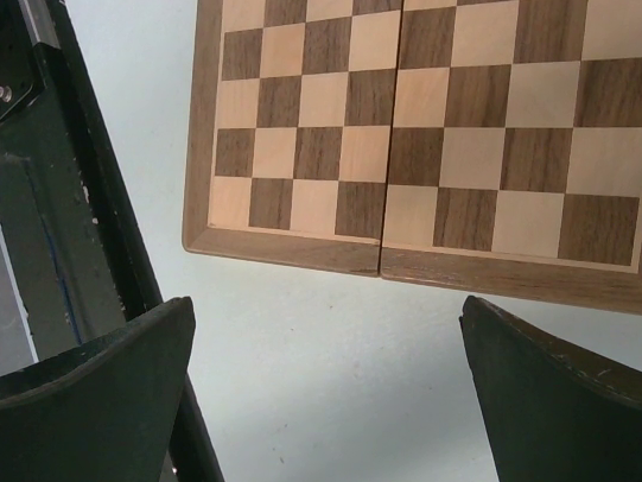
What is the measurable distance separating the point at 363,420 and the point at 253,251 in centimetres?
12.5

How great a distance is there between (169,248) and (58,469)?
11.34 inches

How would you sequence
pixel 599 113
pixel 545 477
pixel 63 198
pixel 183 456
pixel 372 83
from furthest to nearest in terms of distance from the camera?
pixel 63 198 > pixel 183 456 > pixel 372 83 > pixel 599 113 > pixel 545 477

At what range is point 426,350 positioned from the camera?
26.6cm

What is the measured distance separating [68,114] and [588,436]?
0.444 metres

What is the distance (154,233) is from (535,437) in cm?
32.0

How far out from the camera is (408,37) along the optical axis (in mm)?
244

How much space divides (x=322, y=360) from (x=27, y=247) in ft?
0.992

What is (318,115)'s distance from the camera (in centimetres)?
26.8

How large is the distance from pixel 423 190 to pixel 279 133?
9.5cm

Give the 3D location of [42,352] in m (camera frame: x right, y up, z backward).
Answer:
(-0.250, -0.100, -0.414)

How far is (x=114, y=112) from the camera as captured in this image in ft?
1.242

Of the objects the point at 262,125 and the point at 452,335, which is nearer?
the point at 452,335

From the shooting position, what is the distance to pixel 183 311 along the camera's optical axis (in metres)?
0.140

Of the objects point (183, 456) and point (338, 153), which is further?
point (183, 456)

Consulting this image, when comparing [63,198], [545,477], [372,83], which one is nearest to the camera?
[545,477]

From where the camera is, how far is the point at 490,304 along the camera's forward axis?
0.129 metres

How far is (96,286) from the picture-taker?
0.384 meters

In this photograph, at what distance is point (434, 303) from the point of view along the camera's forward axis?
0.864 ft

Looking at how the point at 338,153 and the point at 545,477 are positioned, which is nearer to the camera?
the point at 545,477

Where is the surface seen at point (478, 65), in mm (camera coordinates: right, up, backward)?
(78, 86, -229)

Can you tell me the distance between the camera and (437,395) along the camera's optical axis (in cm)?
26.3

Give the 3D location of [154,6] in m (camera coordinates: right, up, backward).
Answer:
(-0.126, 0.178, -0.357)
